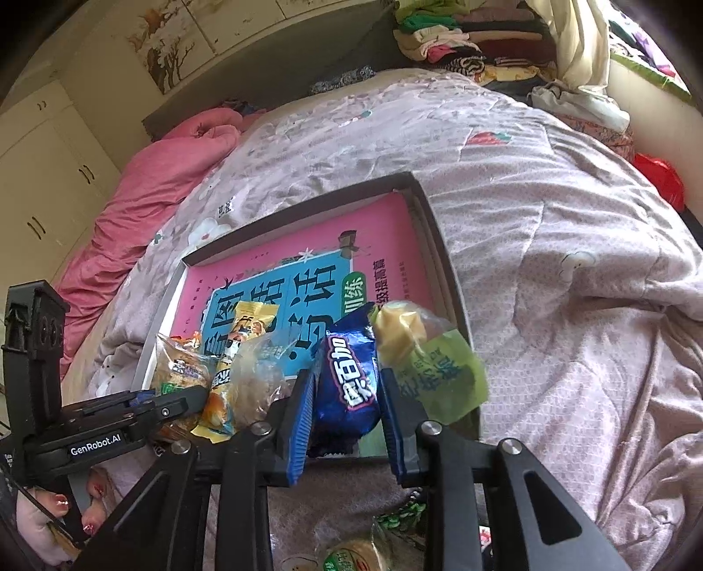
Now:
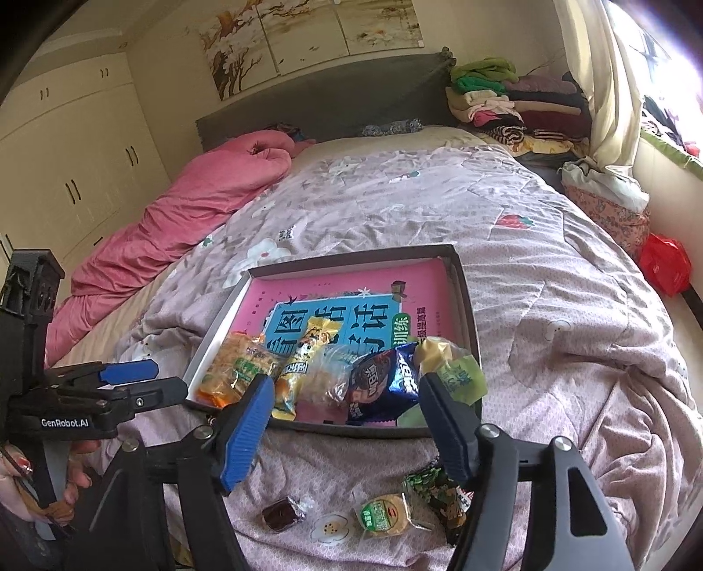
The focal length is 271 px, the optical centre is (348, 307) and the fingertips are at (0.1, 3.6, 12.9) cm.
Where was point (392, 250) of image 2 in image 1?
[337, 192]
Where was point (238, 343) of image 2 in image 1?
[168, 354]
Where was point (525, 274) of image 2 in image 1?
[515, 195]
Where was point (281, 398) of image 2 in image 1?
[218, 418]
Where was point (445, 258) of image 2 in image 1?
[404, 190]
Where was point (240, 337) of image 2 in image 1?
[172, 344]
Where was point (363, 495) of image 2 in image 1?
[331, 532]
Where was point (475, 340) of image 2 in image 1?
[458, 298]
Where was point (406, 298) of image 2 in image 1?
[358, 252]
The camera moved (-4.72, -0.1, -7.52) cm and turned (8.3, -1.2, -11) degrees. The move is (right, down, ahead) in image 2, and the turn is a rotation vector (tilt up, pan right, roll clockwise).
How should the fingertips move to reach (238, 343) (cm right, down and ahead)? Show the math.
Match in image 1: (168, 354)
Lens distortion: too large to triangulate
Estimated depth: about 28.8 cm
Right of the camera: about -12.5 cm
Down from the camera: about 4.1 cm
From the fingertips = (right, down, depth) - fingertips = (-12.5, 4.1, 28.8) - (0.1, 3.6, 12.9) = (-12.6, 0.5, 15.9) cm
Between the fingers? no
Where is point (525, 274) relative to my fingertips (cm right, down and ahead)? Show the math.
Match in image 1: (515, 195)
Lens distortion: too large to triangulate
Estimated depth: about 27.3 cm
Right of the camera: about 21.3 cm
Down from the camera: about -4.0 cm
From the fingertips = (right, down, depth) - fingertips = (21.3, -4.0, 27.3) - (0.1, 3.6, 12.9) = (21.2, -7.6, 14.4) cm
Between the fingers? no
